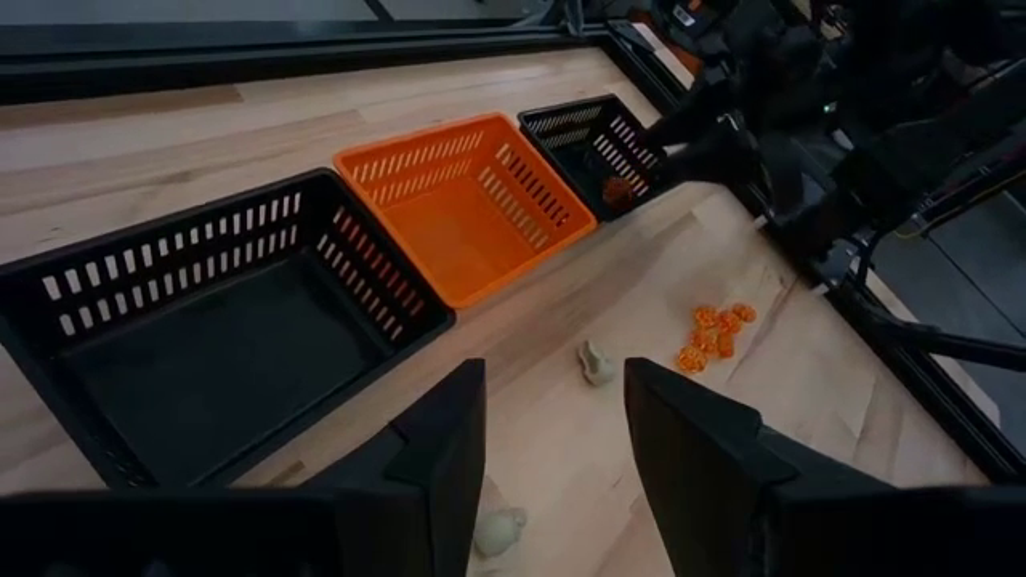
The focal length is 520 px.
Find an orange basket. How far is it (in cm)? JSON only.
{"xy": [475, 207], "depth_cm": 40.3}
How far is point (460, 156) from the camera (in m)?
0.39
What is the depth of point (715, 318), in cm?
48.1
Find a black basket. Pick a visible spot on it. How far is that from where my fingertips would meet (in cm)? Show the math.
Where the fingertips would meet: at (565, 383), depth ≈ 11.0 cm
Black basket: at (197, 327), depth ≈ 25.9 cm
Ahead = object depth - fingertip depth = 25.9 - 11.0 = 14.9 cm
Right of the fingertips ≈ -17.1 cm
Down from the fingertips ≈ -0.1 cm
Total distance = √(ahead² + right² + down²) = √(14.9² + (-17.1)² + (-0.1)²) = 22.7 cm
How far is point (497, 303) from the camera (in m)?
0.37
